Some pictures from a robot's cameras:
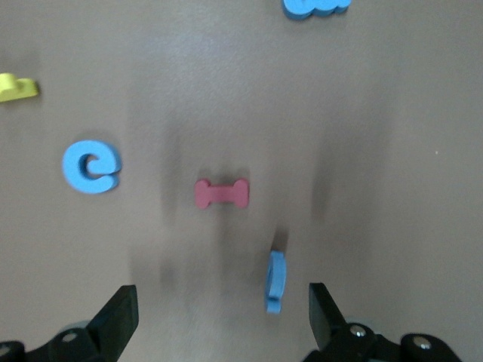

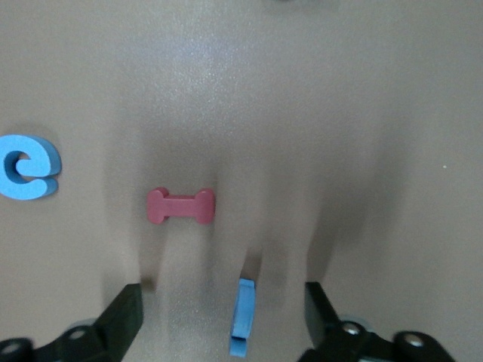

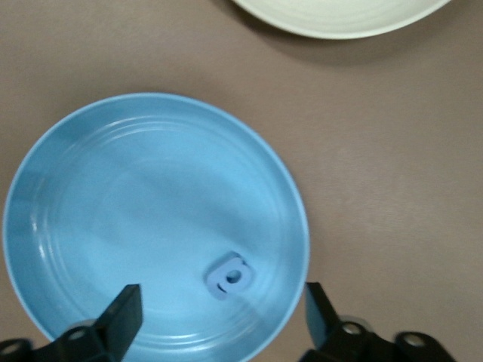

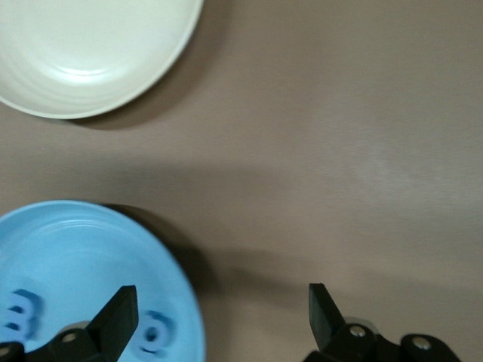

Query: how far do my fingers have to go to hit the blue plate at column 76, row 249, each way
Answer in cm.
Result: Left 11.7 centimeters, up 0.1 centimeters and forward 6.1 centimeters.
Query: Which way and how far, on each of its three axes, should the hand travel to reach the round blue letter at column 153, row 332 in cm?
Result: Left 5.5 centimeters, down 5.8 centimeters and forward 4.5 centimeters.
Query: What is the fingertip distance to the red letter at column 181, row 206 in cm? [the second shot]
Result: Approximately 5.6 centimeters.
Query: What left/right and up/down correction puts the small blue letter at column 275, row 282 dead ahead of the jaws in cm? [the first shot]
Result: Right 2.9 centimeters and up 0.0 centimeters.
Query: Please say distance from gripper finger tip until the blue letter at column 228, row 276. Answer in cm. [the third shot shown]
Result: Approximately 4.8 centimeters.
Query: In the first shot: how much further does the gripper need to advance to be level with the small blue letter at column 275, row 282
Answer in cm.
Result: Approximately 0.6 centimeters.
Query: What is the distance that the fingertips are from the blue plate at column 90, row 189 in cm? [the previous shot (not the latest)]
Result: Approximately 11.5 centimeters.
